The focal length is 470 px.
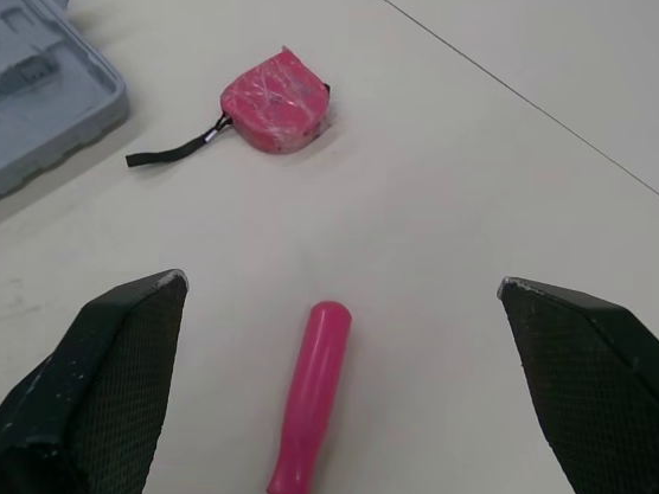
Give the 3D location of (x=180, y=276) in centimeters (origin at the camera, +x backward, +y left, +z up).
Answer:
(-9.8, 3.2, -0.6)

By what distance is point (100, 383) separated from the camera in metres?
0.059

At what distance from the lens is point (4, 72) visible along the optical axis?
10.43 inches

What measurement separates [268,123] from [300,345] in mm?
127

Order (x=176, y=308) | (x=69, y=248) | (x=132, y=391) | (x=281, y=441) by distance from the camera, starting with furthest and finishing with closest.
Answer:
(x=69, y=248), (x=281, y=441), (x=176, y=308), (x=132, y=391)

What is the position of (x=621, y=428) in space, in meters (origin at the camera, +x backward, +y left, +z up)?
(-0.066, -0.041, -0.026)

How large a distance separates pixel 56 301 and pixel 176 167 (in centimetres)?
9.6

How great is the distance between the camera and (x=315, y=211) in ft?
0.845

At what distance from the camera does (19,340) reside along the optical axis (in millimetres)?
215

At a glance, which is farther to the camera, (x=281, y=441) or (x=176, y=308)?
(x=281, y=441)

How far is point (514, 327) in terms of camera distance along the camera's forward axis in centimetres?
9.9

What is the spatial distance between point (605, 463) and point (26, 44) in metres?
0.344

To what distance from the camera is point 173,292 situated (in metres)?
0.093

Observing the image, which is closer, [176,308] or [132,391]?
[132,391]

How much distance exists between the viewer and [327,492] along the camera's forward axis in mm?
196

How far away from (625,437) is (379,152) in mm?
228

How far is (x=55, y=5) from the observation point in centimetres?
28.4

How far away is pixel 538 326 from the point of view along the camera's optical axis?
88 mm

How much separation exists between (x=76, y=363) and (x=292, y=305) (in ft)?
0.568

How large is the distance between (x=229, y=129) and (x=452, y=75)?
15.1 centimetres

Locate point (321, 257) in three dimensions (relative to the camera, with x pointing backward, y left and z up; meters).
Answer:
(-0.245, 0.005, -0.006)

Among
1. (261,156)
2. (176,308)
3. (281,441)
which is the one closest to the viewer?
(176,308)

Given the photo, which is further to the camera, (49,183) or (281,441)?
(49,183)
